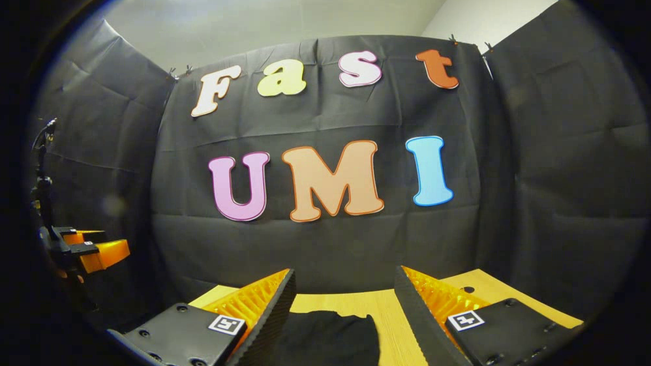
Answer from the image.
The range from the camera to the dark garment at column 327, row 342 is 37.4 centimeters.
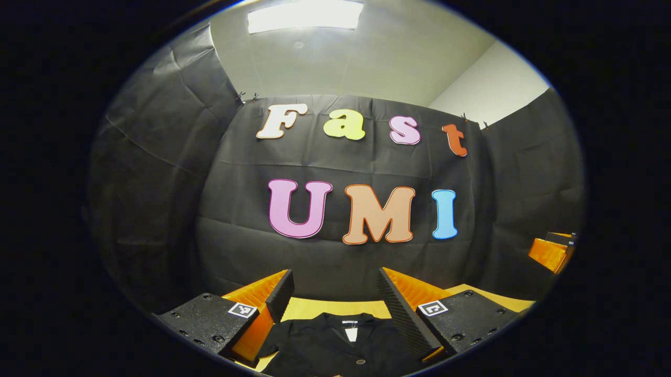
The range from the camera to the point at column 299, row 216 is 74.6 centimeters.
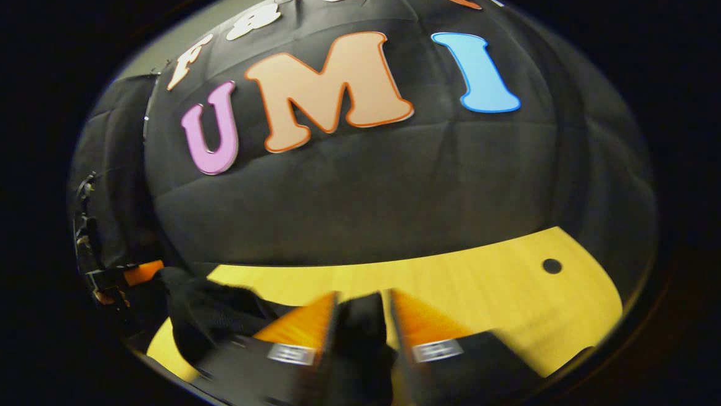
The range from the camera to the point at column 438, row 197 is 42.6 centimeters.
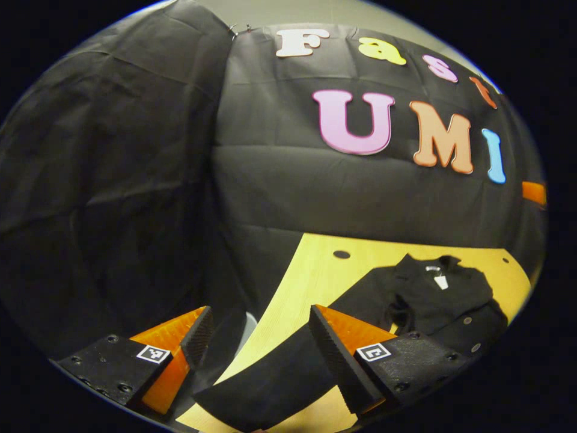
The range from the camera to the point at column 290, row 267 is 46.2 centimeters.
